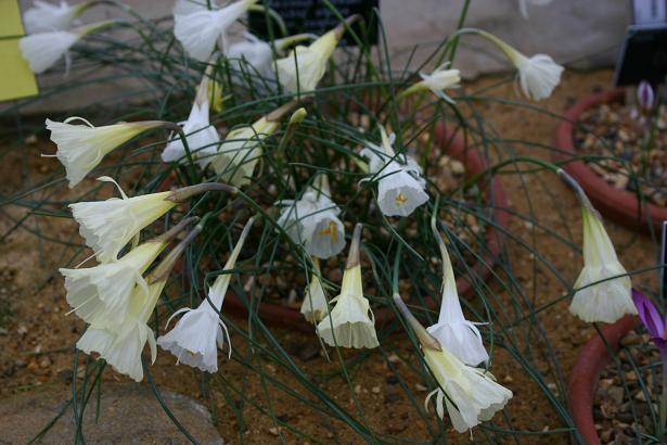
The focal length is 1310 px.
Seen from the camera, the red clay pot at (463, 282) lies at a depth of 88.8 cm.
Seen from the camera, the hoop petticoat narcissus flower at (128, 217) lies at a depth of 69.5 cm.
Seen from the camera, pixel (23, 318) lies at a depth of 89.4 cm.
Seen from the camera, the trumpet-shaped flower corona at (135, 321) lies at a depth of 69.1 cm.
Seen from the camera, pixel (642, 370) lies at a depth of 83.9 cm.
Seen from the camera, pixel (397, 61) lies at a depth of 116.6 cm.
